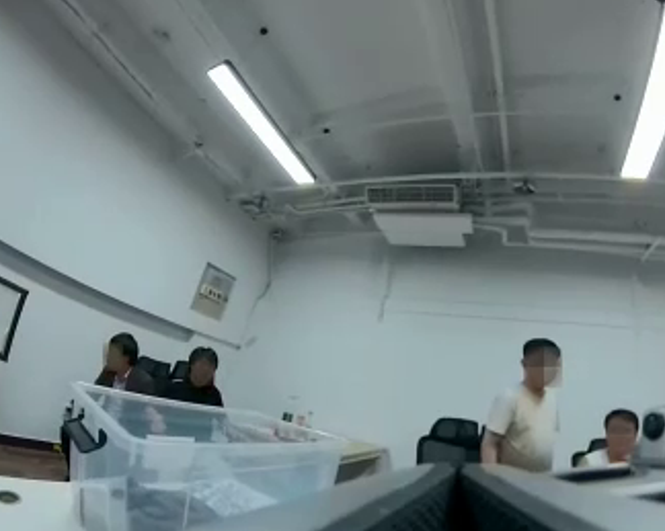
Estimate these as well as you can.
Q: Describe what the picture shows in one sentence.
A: A wide-angle view of a white-walled office with a clear plastic tub in the foreground, three people seated, and one person in a light T-shirt standing on the right.
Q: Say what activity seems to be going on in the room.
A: People working in an office
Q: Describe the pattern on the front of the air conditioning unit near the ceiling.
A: A slatted grille
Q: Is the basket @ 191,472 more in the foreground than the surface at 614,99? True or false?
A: true
